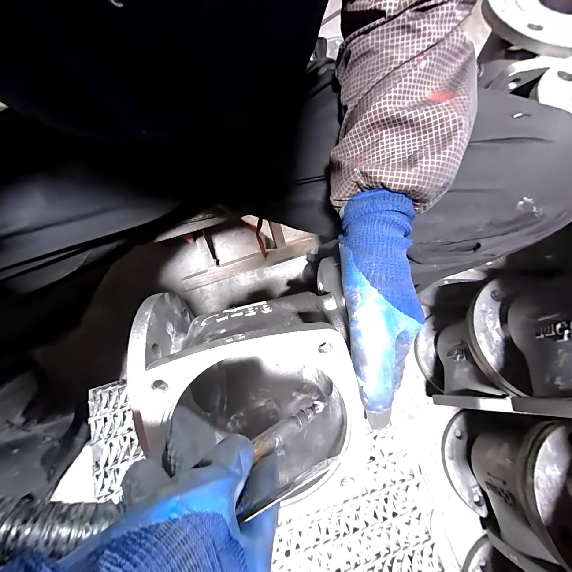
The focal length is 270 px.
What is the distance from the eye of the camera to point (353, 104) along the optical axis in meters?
0.234

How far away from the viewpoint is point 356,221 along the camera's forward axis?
8.51 inches

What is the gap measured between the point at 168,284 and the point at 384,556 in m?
0.612

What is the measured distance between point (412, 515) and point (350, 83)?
1.522 ft

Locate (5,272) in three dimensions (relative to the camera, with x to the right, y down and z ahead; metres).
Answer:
(-0.232, -0.011, 0.226)

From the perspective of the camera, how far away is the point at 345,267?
0.211 meters

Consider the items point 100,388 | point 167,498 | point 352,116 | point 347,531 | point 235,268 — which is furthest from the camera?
point 235,268

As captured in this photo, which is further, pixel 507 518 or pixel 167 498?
pixel 507 518

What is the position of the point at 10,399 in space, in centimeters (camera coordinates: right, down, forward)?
(-27.2, 11.3, 27.1)

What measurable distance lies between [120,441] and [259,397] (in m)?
0.197

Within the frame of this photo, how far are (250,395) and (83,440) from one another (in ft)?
1.117

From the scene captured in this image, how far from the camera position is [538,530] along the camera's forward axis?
0.311m

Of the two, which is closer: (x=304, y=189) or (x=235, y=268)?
(x=304, y=189)

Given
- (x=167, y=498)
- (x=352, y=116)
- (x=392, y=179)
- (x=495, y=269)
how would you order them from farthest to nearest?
(x=495, y=269), (x=352, y=116), (x=392, y=179), (x=167, y=498)

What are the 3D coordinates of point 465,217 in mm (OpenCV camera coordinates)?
(159, -61, 242)

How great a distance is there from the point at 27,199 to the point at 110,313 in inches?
16.03

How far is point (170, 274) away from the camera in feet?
2.179

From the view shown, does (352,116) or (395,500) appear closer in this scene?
(352,116)

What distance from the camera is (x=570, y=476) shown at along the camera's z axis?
0.316m

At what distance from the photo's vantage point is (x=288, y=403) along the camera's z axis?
0.305 metres

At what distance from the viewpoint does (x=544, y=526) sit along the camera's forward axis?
301mm

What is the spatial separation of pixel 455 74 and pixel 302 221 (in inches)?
7.94

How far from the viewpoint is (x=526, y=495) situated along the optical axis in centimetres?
32.3
